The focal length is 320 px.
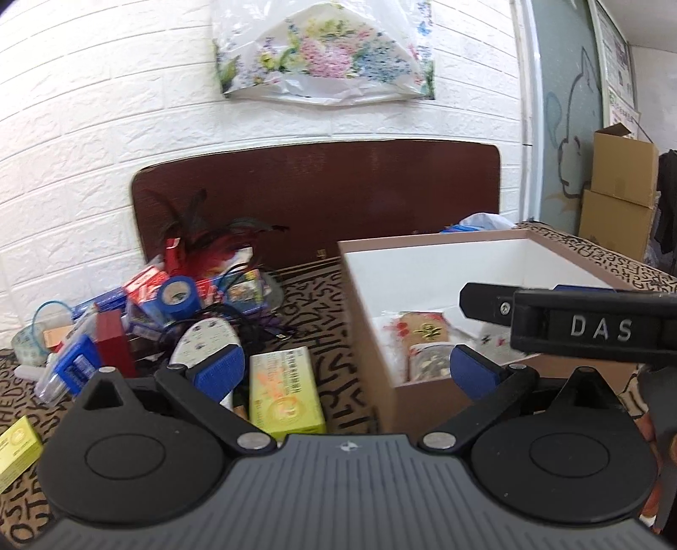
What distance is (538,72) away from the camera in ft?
2.476

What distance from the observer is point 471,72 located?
26.78 inches

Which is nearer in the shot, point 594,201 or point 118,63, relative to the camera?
point 118,63

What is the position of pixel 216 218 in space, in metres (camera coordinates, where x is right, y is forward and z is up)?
(-0.220, 0.494, 0.089)

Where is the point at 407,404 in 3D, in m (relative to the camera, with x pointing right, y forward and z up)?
(0.035, 0.170, -0.078)

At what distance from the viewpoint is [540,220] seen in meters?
1.004

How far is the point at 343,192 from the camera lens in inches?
23.20

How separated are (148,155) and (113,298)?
0.241 m

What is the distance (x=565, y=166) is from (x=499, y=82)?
20.76 inches

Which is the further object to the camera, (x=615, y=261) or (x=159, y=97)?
(x=615, y=261)

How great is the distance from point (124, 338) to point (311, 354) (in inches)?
8.74

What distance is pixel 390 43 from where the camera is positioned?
18.48 inches

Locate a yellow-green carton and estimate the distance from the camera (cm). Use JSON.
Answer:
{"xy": [284, 389], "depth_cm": 29.6}

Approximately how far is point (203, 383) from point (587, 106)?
1711 mm

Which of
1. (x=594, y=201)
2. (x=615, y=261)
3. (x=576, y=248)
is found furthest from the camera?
(x=594, y=201)

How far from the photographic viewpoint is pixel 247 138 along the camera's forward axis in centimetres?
49.5

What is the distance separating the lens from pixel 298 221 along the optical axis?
566mm

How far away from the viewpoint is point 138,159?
1.353 ft
